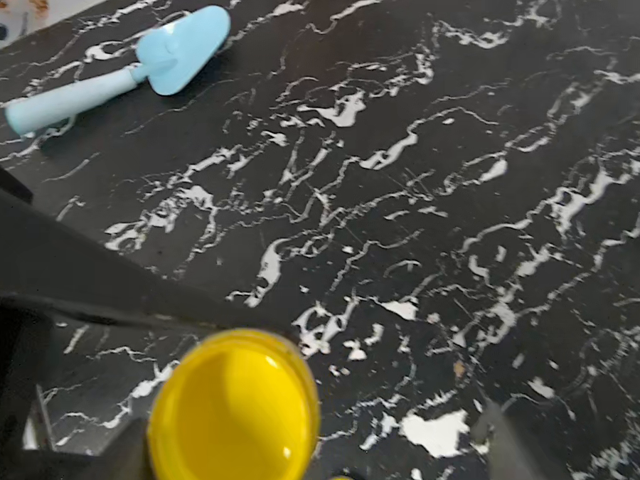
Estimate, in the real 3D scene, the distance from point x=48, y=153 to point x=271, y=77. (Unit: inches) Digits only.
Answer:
7.8
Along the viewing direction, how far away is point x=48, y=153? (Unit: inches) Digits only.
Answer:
15.8
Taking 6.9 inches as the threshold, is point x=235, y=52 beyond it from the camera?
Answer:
Yes.
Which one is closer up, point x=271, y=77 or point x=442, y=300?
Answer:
point x=442, y=300
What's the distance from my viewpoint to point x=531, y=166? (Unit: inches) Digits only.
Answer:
14.4
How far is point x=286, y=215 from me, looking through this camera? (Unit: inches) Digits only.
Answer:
14.6
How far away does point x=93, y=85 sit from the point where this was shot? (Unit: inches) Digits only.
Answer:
15.6
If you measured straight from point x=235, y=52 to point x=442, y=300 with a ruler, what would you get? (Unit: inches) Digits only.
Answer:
10.6
